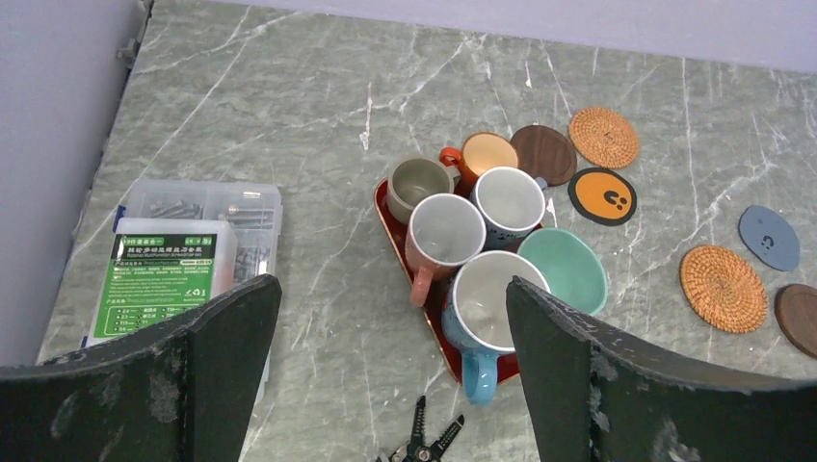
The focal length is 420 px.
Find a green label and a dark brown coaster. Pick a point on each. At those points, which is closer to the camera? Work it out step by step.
Green label: at (160, 267), depth ≈ 31.7 cm
Dark brown coaster: at (545, 149), depth ≈ 52.7 cm
Compare the depths: 31.7 < 52.7
Answer: green label
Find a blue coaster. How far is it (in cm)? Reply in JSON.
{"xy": [770, 240], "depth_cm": 53.1}
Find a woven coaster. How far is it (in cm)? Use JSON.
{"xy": [722, 284], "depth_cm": 48.8}
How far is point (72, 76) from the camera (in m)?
0.420
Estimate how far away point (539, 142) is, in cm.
53.0
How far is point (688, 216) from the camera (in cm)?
52.7
